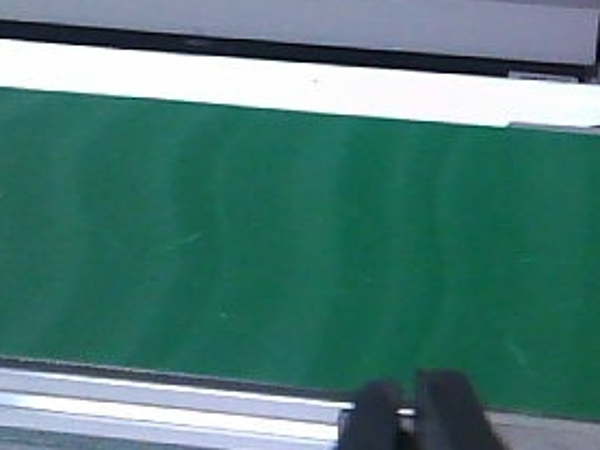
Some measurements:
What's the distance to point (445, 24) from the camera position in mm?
Close to 583mm.
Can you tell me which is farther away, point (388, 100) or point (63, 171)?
Point (388, 100) sits farther back.
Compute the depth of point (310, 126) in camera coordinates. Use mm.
385mm from the camera.
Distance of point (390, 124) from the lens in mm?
Looks like 385mm.
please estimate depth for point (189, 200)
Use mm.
That's 346mm.
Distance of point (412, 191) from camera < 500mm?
Yes
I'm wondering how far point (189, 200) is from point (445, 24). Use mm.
Approximately 283mm.
